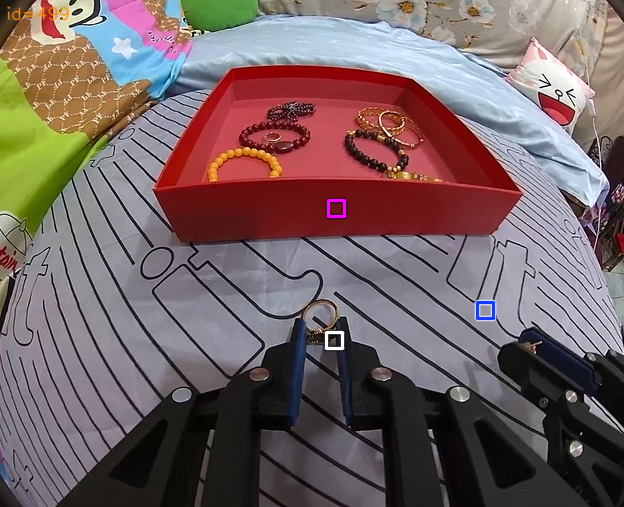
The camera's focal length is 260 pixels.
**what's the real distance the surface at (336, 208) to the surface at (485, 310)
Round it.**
12 cm

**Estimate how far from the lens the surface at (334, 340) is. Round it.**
13 cm

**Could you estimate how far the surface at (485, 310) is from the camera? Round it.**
14 cm

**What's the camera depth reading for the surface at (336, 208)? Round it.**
14 cm

